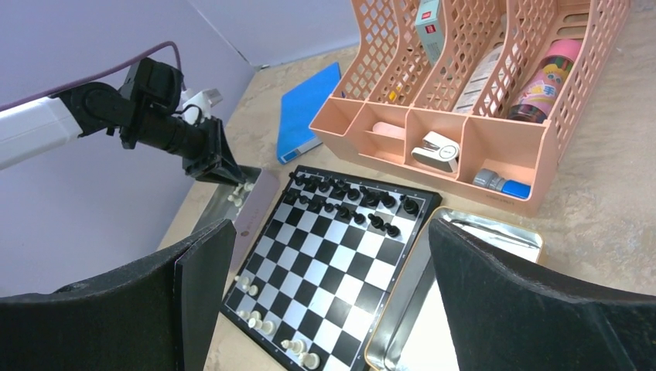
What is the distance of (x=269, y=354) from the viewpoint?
451 mm

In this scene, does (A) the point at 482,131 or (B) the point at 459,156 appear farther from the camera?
(B) the point at 459,156

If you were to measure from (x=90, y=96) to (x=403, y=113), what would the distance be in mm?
395

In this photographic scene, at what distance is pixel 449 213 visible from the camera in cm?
39.4

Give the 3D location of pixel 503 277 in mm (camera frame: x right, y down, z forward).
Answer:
(43, 22, 84)

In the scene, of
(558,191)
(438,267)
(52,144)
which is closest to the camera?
(438,267)

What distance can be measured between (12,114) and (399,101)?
0.505 m

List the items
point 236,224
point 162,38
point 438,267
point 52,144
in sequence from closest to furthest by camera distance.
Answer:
point 438,267, point 52,144, point 236,224, point 162,38

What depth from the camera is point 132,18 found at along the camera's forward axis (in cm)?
74.3

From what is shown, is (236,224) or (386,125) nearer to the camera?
(386,125)

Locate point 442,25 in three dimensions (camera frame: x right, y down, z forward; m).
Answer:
(0.146, -0.226, 0.453)

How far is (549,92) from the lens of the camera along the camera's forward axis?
0.381m

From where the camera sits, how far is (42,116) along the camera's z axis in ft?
1.239

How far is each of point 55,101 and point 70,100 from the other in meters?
0.016

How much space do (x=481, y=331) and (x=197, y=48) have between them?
956 millimetres

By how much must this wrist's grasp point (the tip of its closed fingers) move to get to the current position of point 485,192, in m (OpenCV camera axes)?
(0.171, -0.014, 0.225)

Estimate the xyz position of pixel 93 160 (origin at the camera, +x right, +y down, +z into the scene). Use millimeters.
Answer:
(-507, -65, 699)

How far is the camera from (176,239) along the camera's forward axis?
2.498ft

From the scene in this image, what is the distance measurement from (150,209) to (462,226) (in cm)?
70.9

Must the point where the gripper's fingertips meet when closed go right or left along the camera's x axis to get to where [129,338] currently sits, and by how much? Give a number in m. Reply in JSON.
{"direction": "left", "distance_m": 0.044}

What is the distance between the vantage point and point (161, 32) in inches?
31.24

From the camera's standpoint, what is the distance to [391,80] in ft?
1.821

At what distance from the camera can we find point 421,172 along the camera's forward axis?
0.427 metres

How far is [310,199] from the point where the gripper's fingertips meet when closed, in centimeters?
40.5

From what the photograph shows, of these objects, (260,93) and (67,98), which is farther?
(260,93)

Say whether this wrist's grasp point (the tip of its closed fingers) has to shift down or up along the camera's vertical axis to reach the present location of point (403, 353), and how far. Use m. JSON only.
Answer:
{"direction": "down", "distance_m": 0.164}

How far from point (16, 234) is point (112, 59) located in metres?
0.395
